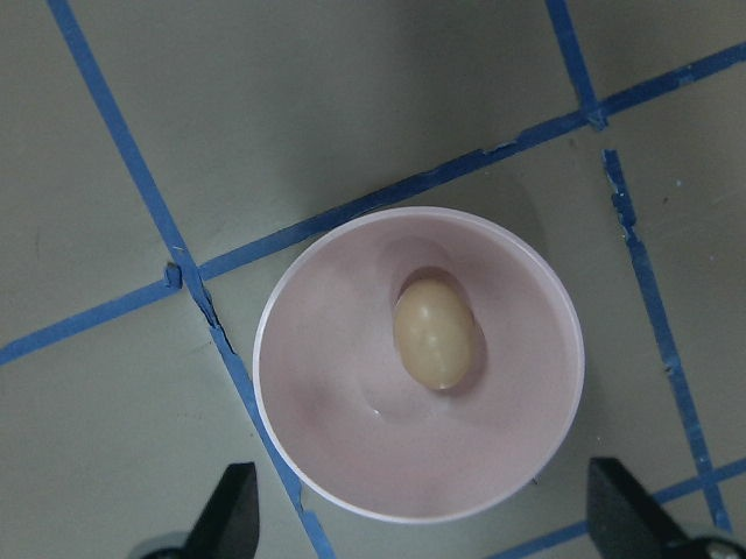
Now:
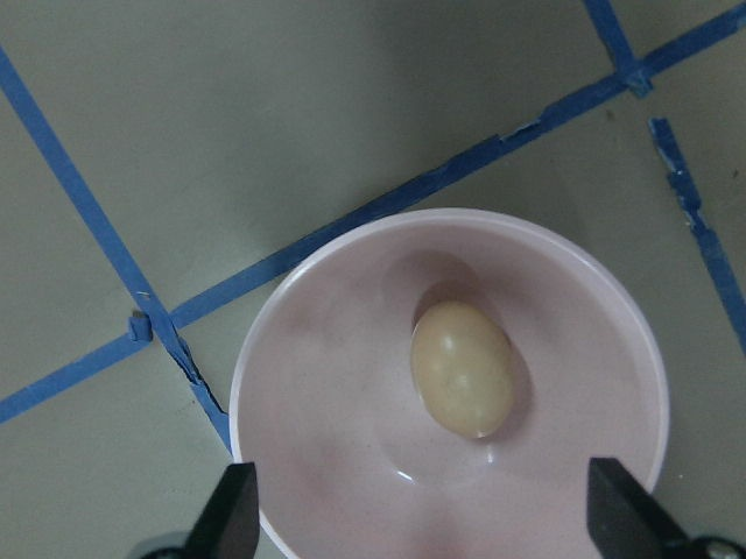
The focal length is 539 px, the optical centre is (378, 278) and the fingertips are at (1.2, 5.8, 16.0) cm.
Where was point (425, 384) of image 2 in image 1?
[403, 344]
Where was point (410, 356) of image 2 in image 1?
[394, 320]
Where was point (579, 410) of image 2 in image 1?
[521, 375]
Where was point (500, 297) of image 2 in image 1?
[469, 280]
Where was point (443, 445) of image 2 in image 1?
[412, 393]
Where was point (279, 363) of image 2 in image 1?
[291, 316]
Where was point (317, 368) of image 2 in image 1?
[318, 324]
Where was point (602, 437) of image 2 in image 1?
[535, 397]
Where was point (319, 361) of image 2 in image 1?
[321, 318]
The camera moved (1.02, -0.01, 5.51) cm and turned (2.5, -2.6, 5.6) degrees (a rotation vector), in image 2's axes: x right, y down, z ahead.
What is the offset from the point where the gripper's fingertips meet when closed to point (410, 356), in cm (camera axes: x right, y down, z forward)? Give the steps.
Same point in image 1: (394, 320)
Lens distortion: small
With the camera's turn undone = (394, 320) rotated by (-2.5, 2.6, -5.6) degrees = (424, 341)
Disparity in y = 341 - 356 = -15 px
Pixels from centre = 341 - 278 = 63 px
Depth = (focal length * move down - pixels from centre * move ahead) / disparity = (539 * (-0.01) - 63 * 5.51) / (-15) = (-5.39 - 347.13) / (-15) = -352.52 / (-15) = 23.5 cm
Right of the camera = (x - centre x) * depth / focal length = (410 - 378) * 23.5 / 539 = 1.4 cm
Down from the camera = (y - centre y) * depth / focal length = (356 - 278) * 23.5 / 539 = 3.4 cm
From the fingertips = (right, down, depth) - fingertips = (1.4, 3.4, 23.5) - (1.2, 5.8, 16.0) = (0.2, -2.4, 7.5) cm
If I closed now, would that point be between the fingertips? no
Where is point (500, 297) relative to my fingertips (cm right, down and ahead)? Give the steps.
Same point in image 1: (469, 280)
Lens distortion: small
With the camera's turn undone = (469, 280) rotated by (-2.5, 2.6, -5.6) degrees = (495, 293)
Disparity in x = 495 - 500 = -5 px, too small to triangulate
Depth: about 23.1 cm
Right of the camera = (x - centre x) * depth / focal length = (500 - 378) * 23.1 / 539 = 5.2 cm
Down from the camera = (y - centre y) * depth / focal length = (297 - 278) * 23.1 / 539 = 0.8 cm
From the fingertips = (right, down, depth) - fingertips = (5.2, 0.8, 23.1) - (1.2, 5.8, 16.0) = (4.0, -5.0, 7.1) cm
If I closed now, would that point be between the fingertips? no
